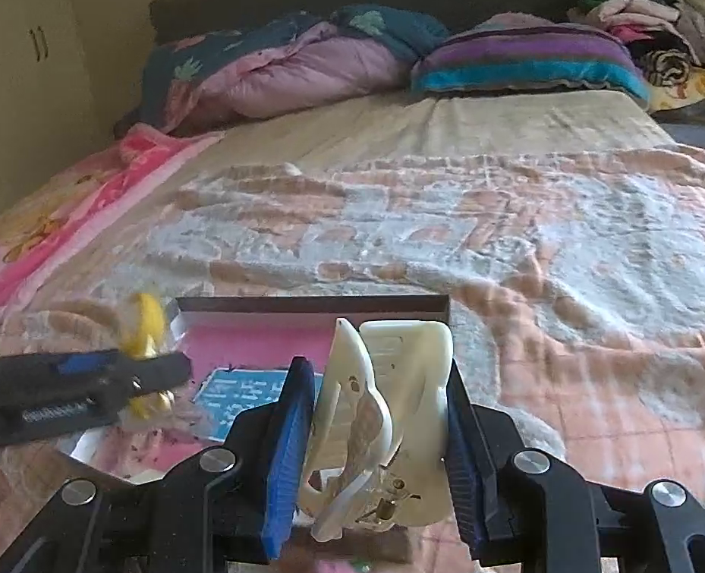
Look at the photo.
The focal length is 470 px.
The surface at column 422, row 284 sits 47.7 centimetres from the camera.
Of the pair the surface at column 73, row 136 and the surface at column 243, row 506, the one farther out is the surface at column 73, row 136.
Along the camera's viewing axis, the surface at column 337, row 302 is 43.7 centimetres out.
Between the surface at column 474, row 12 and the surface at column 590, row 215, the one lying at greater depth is the surface at column 474, row 12.
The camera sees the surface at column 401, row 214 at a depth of 63.2 centimetres.
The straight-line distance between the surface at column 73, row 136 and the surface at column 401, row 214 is 265.6 centimetres.
